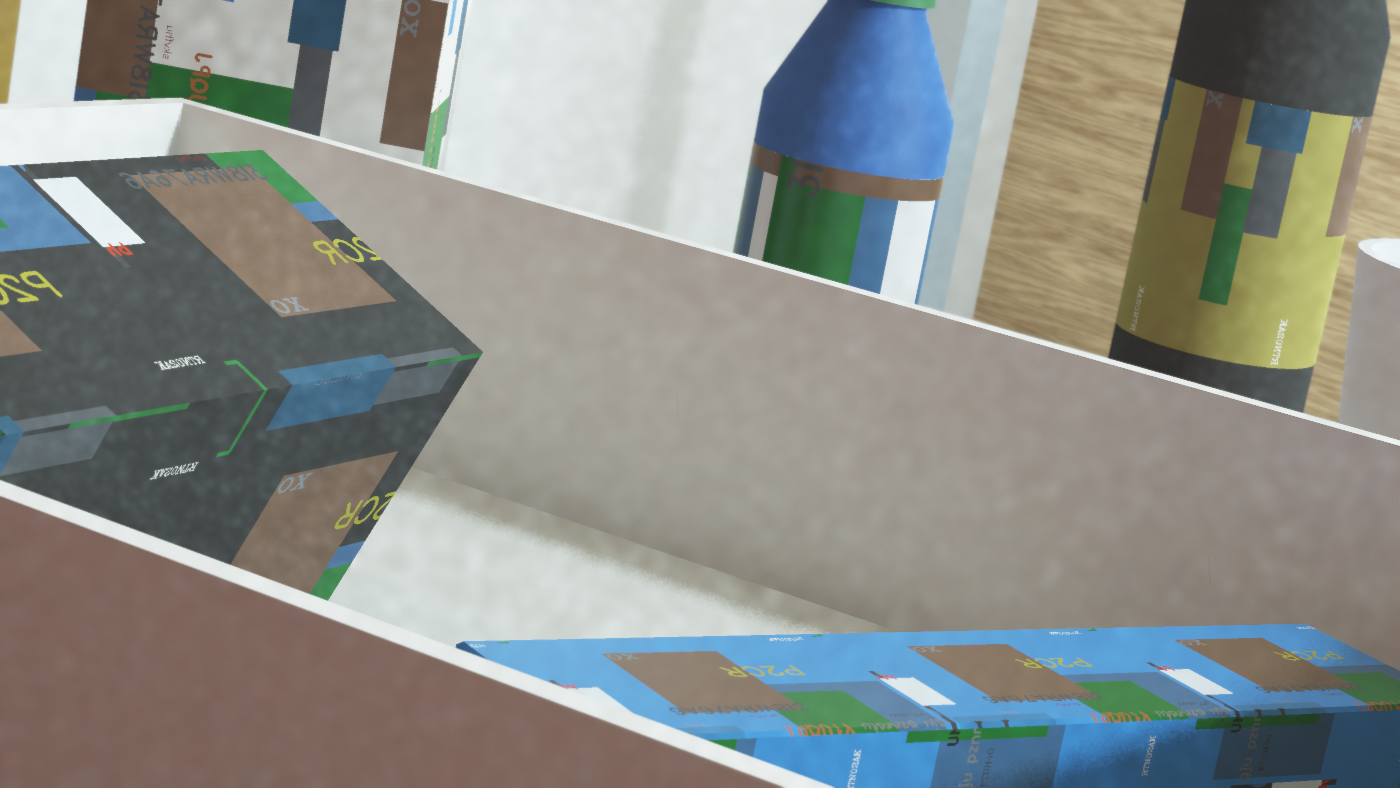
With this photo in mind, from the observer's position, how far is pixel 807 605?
677 millimetres

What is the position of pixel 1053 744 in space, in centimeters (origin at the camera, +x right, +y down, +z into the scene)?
(5.9, 5.9, 50.0)

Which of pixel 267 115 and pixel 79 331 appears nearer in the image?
pixel 79 331

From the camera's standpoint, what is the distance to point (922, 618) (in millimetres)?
667

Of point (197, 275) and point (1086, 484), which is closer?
point (197, 275)

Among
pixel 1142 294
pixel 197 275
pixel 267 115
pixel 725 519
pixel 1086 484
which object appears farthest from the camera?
pixel 1142 294

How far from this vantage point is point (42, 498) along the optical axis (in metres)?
0.406

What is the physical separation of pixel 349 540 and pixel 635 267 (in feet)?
0.482

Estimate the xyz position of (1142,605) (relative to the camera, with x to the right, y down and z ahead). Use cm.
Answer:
(9.5, 4.5, 64.1)

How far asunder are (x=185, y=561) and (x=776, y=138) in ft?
1.390

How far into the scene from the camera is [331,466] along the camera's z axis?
21.27 inches

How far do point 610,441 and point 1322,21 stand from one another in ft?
0.877

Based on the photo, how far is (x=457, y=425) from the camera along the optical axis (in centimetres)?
72.3

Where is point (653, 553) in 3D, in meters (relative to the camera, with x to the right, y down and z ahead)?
(-0.011, 0.037, 0.696)

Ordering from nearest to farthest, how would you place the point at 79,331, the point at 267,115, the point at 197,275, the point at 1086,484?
the point at 79,331 < the point at 197,275 < the point at 1086,484 < the point at 267,115

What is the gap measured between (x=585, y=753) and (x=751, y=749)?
0.106m

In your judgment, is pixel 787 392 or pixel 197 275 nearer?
pixel 197 275

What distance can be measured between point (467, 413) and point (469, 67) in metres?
3.171

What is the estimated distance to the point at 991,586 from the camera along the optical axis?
65.8cm

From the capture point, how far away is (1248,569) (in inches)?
24.74

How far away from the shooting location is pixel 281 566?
55.3cm

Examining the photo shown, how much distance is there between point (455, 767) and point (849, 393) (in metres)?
0.309

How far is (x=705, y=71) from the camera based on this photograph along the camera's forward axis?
414.8cm
